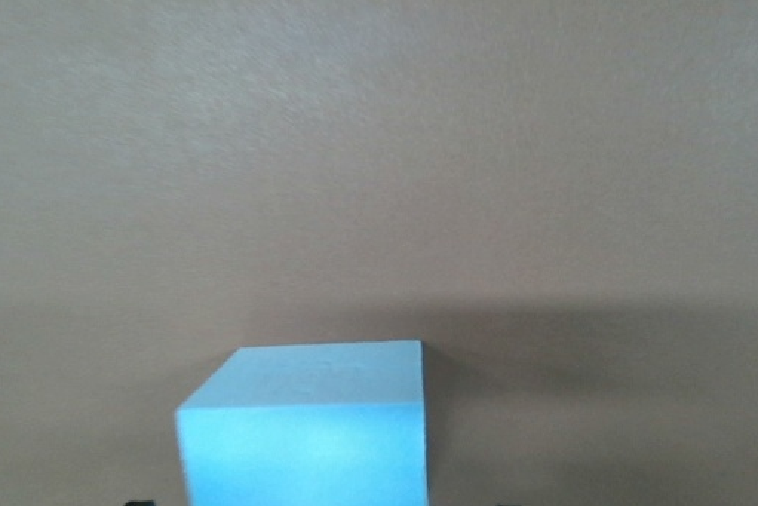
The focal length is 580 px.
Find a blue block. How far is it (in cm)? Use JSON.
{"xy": [300, 438], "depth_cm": 13.7}
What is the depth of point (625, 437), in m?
0.19
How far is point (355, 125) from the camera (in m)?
0.18
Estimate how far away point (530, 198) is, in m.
0.18
